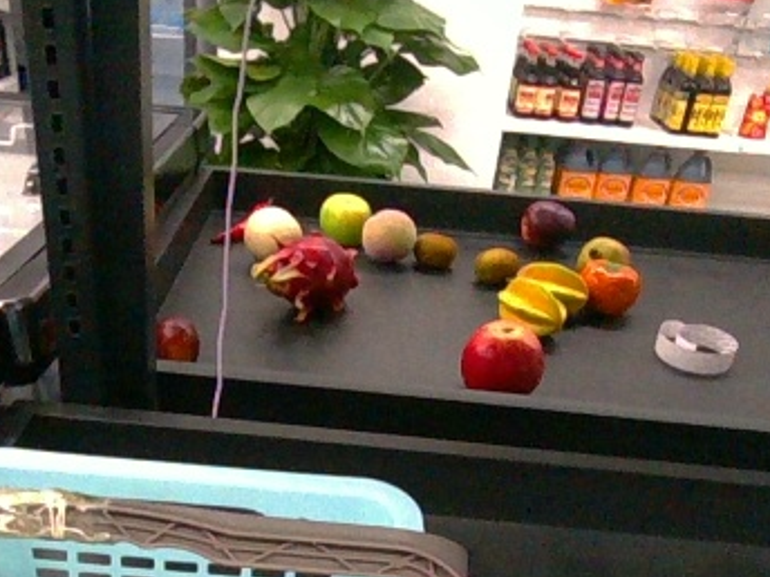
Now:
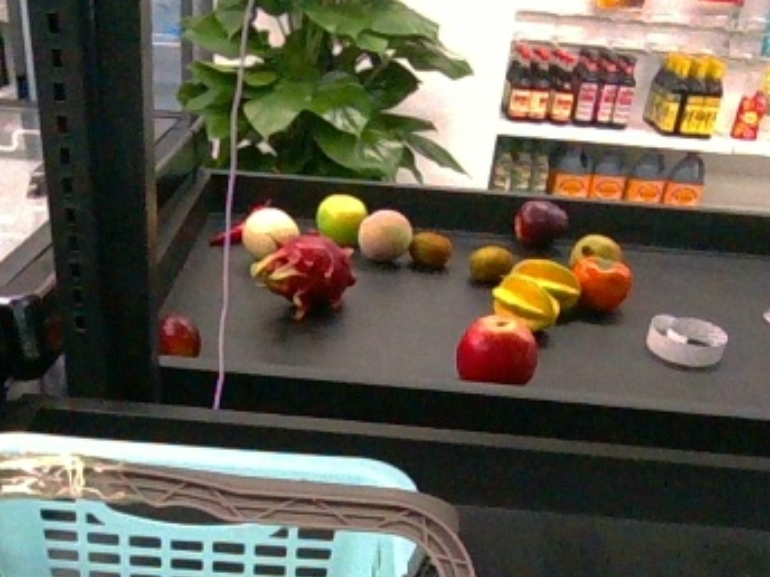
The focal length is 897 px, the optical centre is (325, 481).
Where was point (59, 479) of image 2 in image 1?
[39, 518]
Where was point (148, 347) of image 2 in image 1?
[145, 352]
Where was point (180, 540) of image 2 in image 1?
[173, 561]
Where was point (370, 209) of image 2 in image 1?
[374, 208]
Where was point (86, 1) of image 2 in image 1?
out of view
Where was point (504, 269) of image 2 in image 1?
[510, 272]
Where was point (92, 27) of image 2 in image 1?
[89, 24]
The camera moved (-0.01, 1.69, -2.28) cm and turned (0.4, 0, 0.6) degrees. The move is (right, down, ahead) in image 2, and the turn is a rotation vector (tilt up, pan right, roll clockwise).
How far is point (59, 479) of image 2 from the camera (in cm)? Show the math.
Same point in image 1: (39, 518)
Lens distortion: small
Without the rotation = (39, 518) rotated by (-0.4, 0, -0.6) degrees = (39, 527)
Parallax in y = 527 - 479 = 48 px
Pixels from centre = 527 - 481 = 46 px
Depth = (focal length · move down - pixels from centre · move ahead) / parallax = (897 · 1.69 - 46 · (-2.28)) / 48 = (1515.93 - (-104.88)) / 48 = 1620.81 / 48 = 33.8 cm
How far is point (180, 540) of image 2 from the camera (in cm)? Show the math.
Same point in image 1: (173, 561)
Lens distortion: small
Without the rotation = (173, 561) rotated by (-0.4, 0, -0.6) degrees = (174, 569)
Parallax in y = 569 - 540 = 29 px
Pixels from centre = 569 - 481 = 88 px
Depth = (focal length · move down - pixels from centre · move ahead) / parallax = (897 · 1.69 - 88 · (-2.28)) / 29 = (1515.93 - (-200.64)) / 29 = 1716.57 / 29 = 59.2 cm
